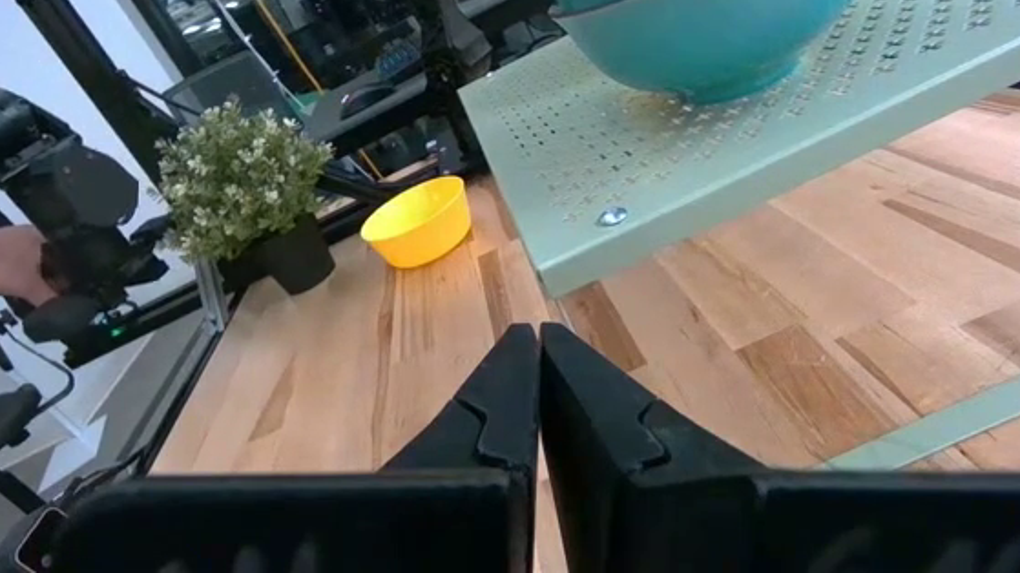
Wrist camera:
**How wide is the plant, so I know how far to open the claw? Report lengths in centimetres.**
around 15.5cm

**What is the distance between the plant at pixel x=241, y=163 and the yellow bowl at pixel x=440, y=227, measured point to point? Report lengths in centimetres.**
around 21.0cm

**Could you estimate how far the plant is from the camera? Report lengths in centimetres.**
around 58.9cm

